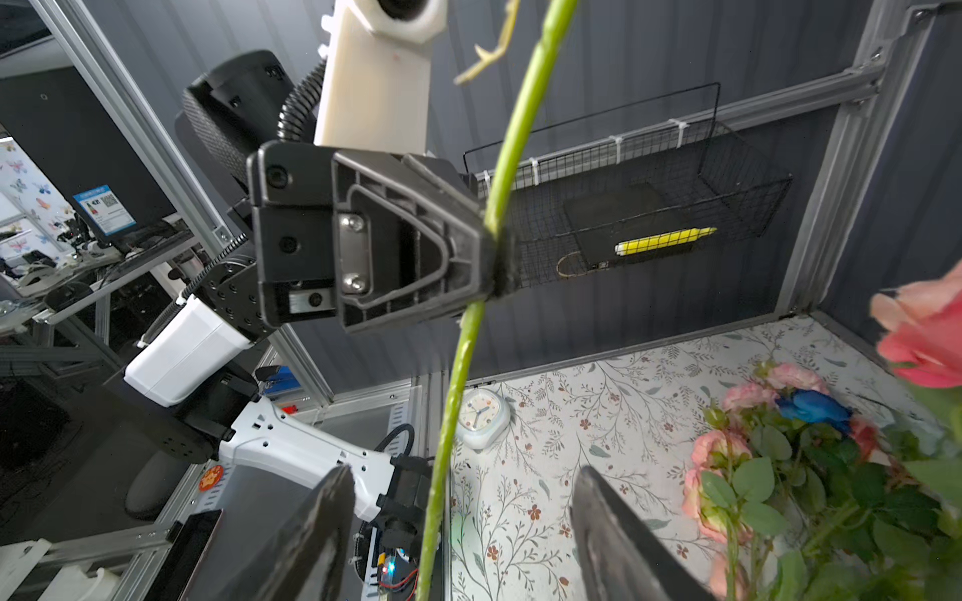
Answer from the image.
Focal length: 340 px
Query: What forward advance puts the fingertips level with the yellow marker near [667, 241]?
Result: 351 mm.
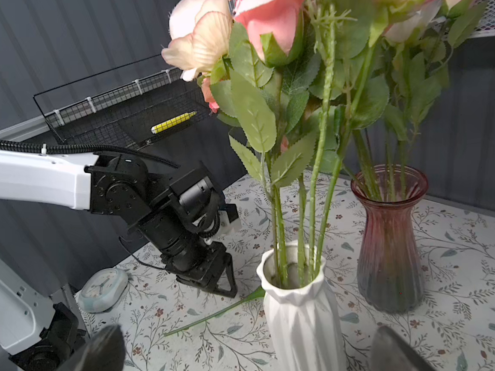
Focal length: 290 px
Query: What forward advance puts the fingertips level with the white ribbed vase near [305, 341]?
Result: 127 mm.
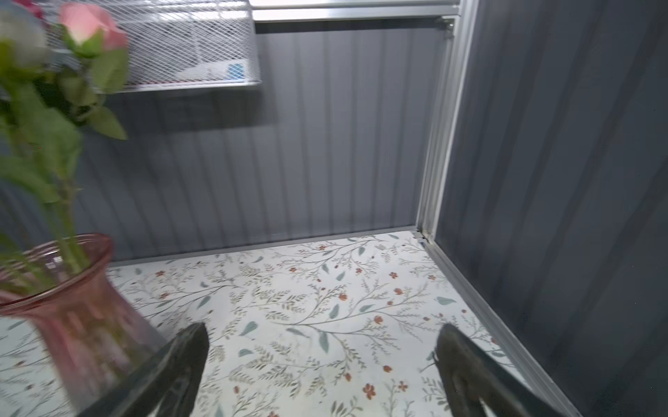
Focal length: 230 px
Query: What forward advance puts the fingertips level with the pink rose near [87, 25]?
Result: 255 mm.
